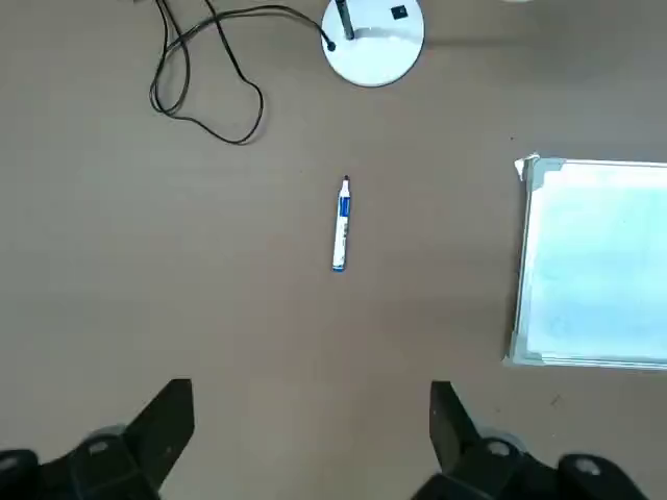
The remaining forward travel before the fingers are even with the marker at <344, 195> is 17 in.
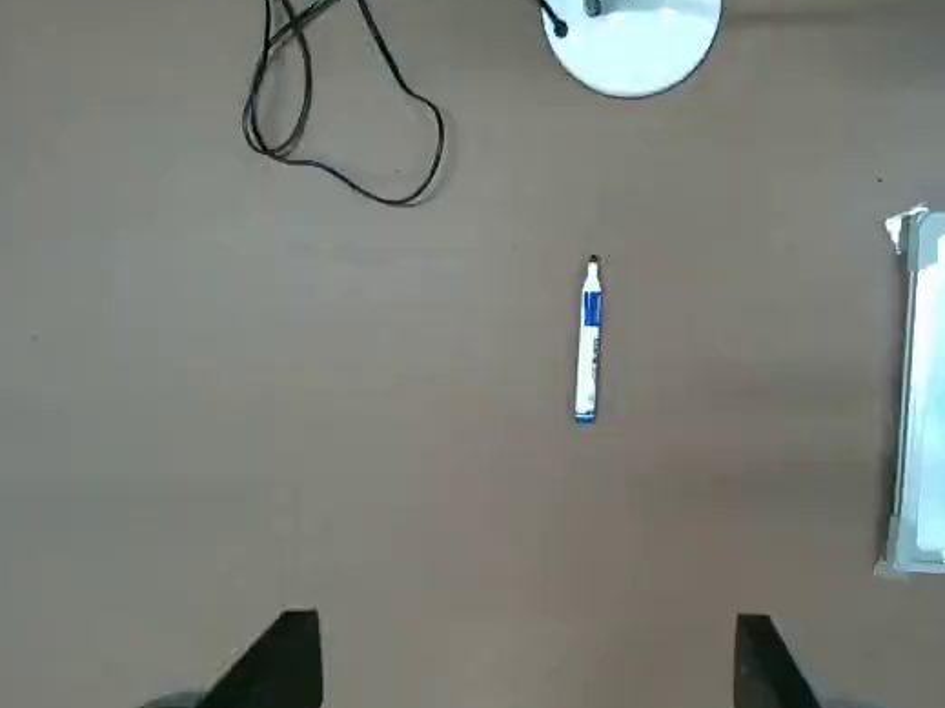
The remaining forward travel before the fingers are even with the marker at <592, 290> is 17 in.
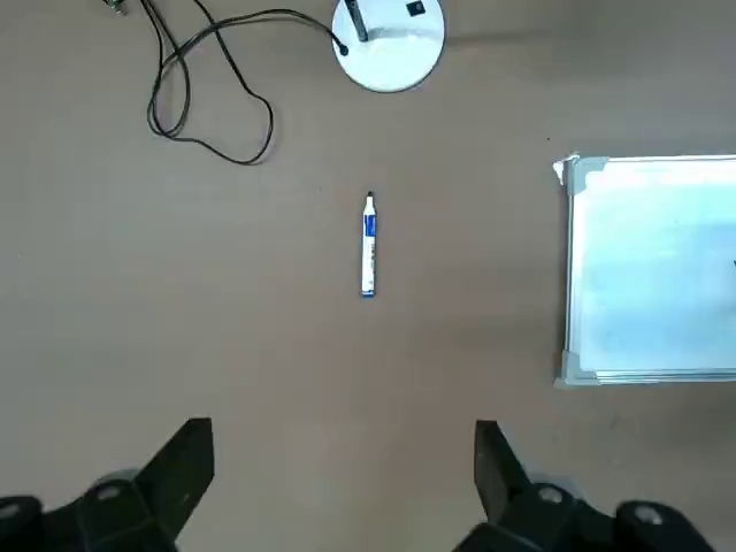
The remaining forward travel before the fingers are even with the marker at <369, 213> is 17 in.
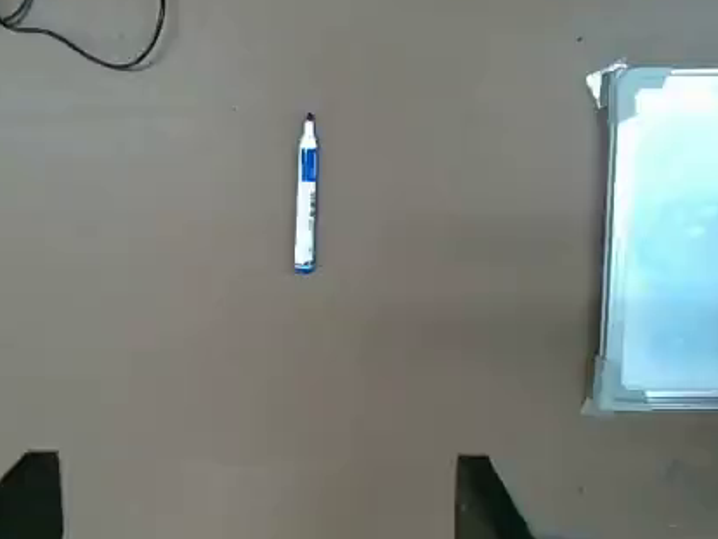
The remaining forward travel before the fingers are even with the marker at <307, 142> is 17 in.
